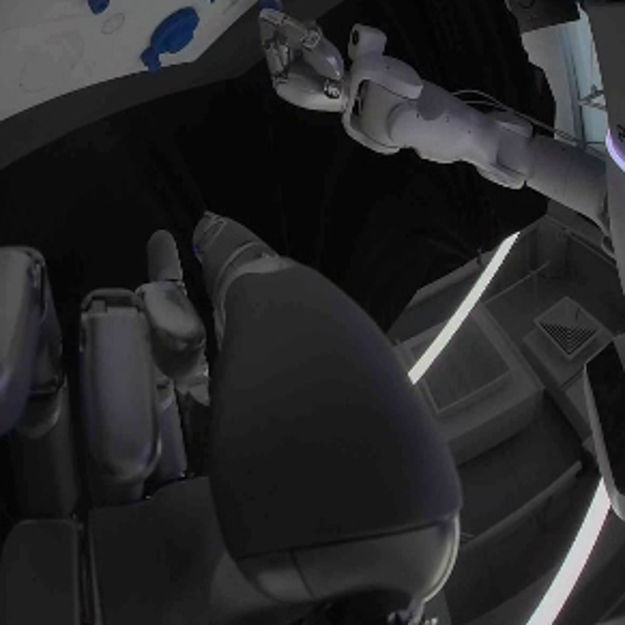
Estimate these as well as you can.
which of pixel 426,383 and pixel 456,84 does the camera see from farther away
Reply in plain English. For pixel 426,383 versus pixel 456,84, the deeper object is pixel 426,383.
Is it the case that pixel 194,69 lies farther from the camera than pixel 48,37? yes
Where along the depth axis is pixel 400,35, counting from the camera in inches? Reply in plain English. The camera's distance to pixel 400,35 comes out to 35.3 inches.
Checking: how far is pixel 24,123 from my camera right now in inches? Reply in plain English. Pixel 24,123 appears at a camera distance of 6.6 inches.
Depth reading at pixel 473,351 in inches? Reply in plain English. Pixel 473,351 lies at roughly 95.7 inches from the camera.
